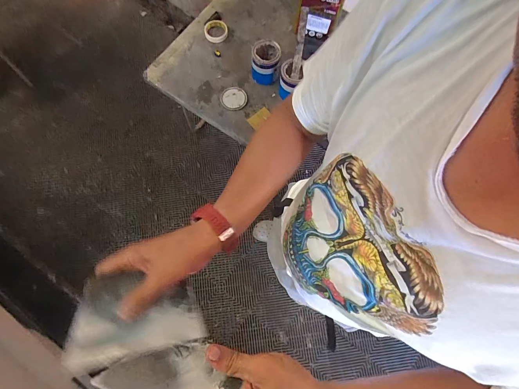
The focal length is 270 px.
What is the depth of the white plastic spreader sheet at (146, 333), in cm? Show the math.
Opposite edges: (61, 363), (203, 319)
True span ≈ 18.5 cm
Span in pixels = sqrt((203 - 61)^2 + (363 - 319)^2) = 149 px
Depth = focal length * true span / span in pixels = 270 * 18.5 / 149 = 33.5 cm
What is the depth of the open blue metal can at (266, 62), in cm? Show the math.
Opposite edges: (268, 39), (264, 85)
True span ≈ 17.4 cm
Span in pixels = sqrt((268 - 264)^2 + (85 - 39)^2) = 46 px
Depth = focal length * true span / span in pixels = 270 * 17.4 / 46 = 102.1 cm
